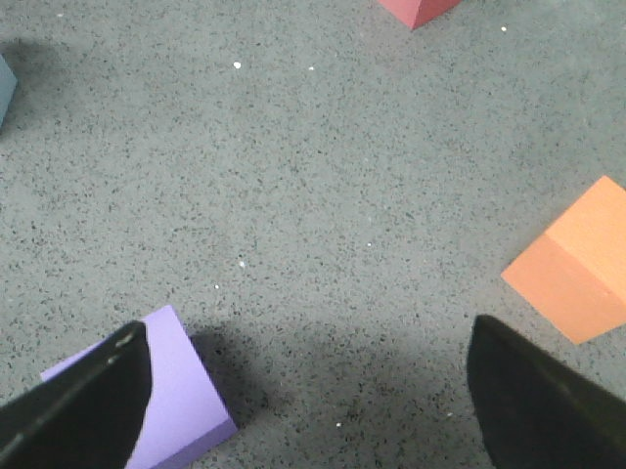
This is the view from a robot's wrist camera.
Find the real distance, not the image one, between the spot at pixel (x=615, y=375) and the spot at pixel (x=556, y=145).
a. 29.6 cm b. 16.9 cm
b.
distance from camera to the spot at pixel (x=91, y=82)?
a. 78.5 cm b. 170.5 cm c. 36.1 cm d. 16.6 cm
c.
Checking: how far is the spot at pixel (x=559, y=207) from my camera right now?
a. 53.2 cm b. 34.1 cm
b.
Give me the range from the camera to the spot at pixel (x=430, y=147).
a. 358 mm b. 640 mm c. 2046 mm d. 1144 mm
a.
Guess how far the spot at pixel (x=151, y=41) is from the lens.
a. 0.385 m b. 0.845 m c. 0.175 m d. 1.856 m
a.
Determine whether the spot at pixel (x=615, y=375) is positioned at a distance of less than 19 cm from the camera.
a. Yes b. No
b.
